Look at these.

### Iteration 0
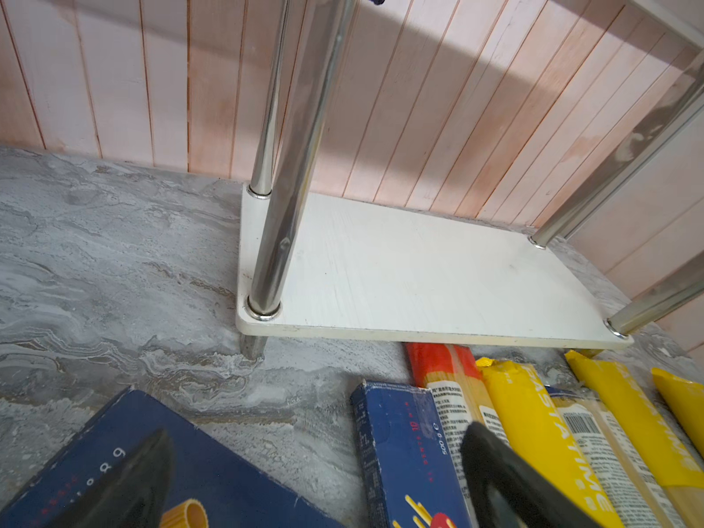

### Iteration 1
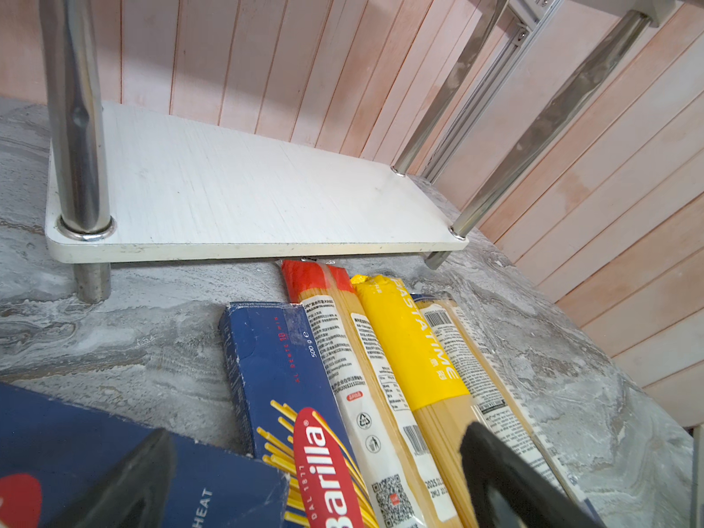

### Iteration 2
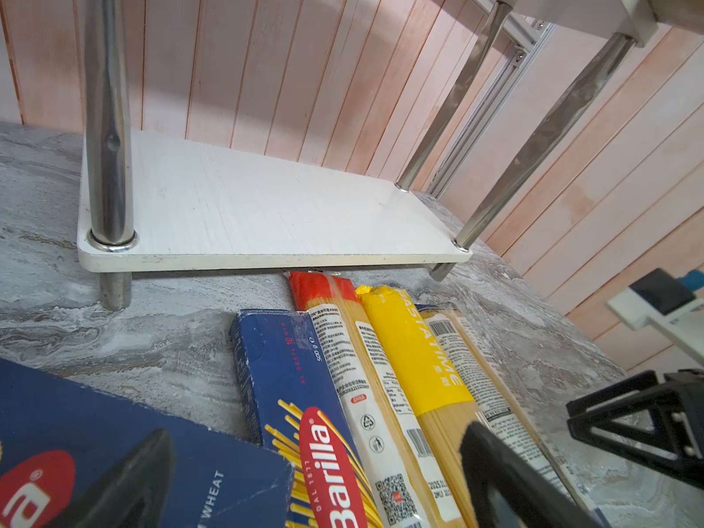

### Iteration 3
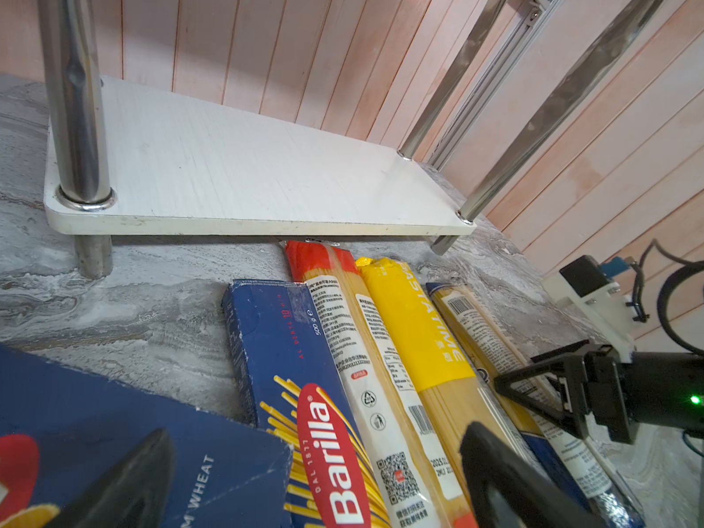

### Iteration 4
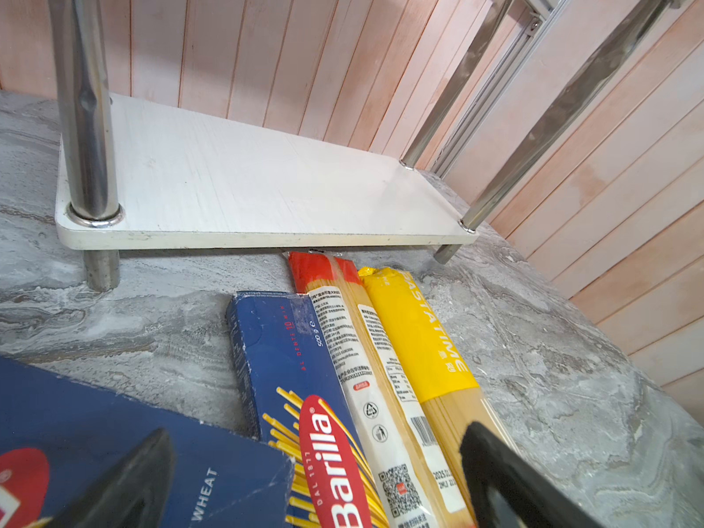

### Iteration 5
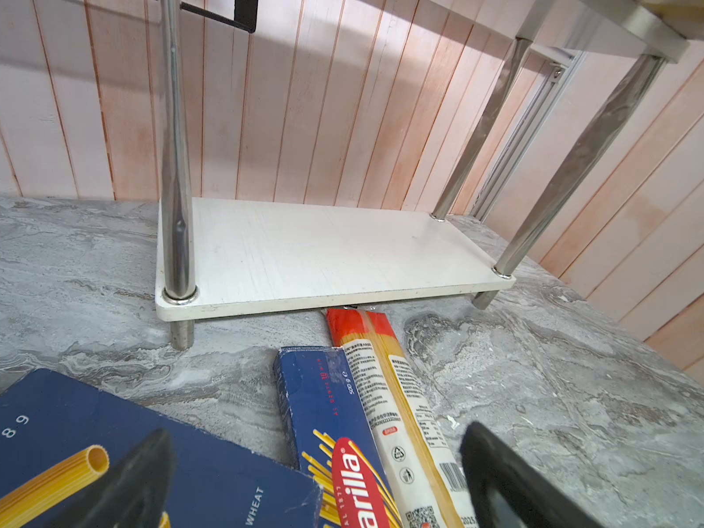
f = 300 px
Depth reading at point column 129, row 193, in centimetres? Maybe 46.6 centimeters.
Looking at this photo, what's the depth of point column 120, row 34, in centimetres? 36.8 centimeters.
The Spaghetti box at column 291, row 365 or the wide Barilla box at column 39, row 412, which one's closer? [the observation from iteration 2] It looks like the wide Barilla box is nearer.
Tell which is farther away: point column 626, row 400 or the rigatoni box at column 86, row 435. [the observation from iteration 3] I'd go with point column 626, row 400.
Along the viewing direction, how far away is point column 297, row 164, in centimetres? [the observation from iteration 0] 15.6 centimeters or so.
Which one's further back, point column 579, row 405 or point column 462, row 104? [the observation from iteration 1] I'd go with point column 462, row 104.
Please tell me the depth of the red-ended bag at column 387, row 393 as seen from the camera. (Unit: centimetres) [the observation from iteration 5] Its depth is about 28.5 centimeters.
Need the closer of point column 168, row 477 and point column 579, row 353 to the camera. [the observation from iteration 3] Point column 168, row 477.
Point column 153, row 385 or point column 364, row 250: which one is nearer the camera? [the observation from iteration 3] The nearer one is point column 153, row 385.
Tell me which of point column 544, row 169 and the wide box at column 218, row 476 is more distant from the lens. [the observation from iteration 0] That's point column 544, row 169.
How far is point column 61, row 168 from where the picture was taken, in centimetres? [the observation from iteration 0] Close to 33.5 centimeters.
